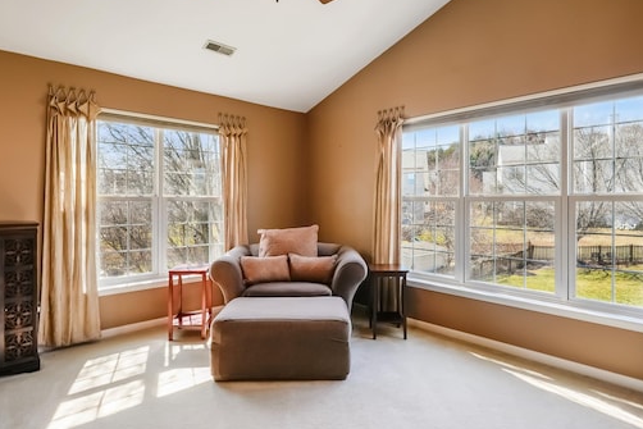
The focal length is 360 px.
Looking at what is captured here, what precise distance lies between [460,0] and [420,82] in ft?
2.49

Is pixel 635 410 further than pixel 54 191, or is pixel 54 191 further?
pixel 54 191

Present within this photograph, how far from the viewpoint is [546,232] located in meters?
2.95

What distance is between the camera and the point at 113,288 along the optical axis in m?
3.41

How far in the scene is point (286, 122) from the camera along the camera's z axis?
4.71 m

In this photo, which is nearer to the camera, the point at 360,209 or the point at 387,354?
the point at 387,354

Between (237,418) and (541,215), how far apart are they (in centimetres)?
276

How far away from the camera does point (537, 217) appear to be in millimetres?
3001

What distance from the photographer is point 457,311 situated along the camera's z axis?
11.1 feet

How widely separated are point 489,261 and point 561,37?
74.6 inches

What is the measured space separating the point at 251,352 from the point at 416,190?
236cm

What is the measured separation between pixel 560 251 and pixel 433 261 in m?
1.15

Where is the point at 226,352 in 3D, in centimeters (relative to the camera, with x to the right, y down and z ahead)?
(-67, 98, 251)

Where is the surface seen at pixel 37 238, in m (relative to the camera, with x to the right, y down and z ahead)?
(-2.24, 0.19, 2.82)

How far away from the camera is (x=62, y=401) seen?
2271 mm

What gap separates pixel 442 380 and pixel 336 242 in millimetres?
2289

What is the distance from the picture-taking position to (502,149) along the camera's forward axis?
127 inches

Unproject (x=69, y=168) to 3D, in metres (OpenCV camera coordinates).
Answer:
(-2.20, -0.40, 3.12)

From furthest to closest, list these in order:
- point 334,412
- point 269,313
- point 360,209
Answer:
1. point 360,209
2. point 269,313
3. point 334,412

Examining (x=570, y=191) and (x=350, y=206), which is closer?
(x=570, y=191)

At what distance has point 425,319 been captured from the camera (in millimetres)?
3622

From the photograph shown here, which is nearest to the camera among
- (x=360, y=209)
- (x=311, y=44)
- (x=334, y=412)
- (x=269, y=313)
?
(x=334, y=412)

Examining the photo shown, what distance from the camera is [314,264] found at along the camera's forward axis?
11.6 feet
